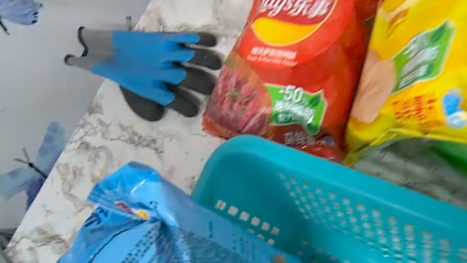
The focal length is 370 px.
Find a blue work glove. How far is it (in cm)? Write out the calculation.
Position in the image: (152, 63)
Edges: (140, 116), (144, 32)
Apparent size = √((144 − 140)² + (116 − 32)²) = 84 px
Actual size ≈ 10.9 cm
Distance from the camera = focal length × actual size / apparent size = 370 × 10.9 / 84 = 48.0 cm
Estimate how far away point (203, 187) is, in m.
0.271
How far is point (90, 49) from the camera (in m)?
0.529
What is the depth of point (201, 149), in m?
0.425
